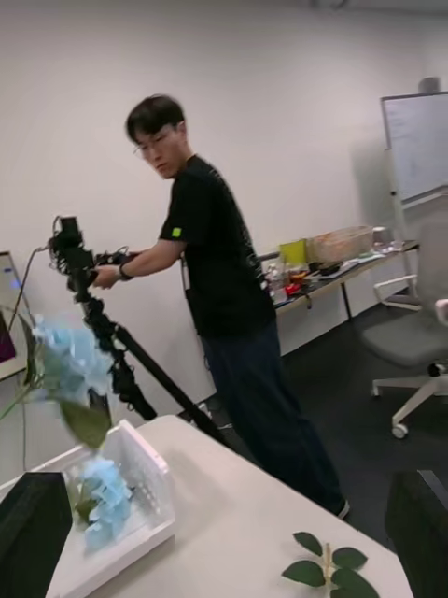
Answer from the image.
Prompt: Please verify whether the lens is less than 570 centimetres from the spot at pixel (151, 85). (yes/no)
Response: Yes

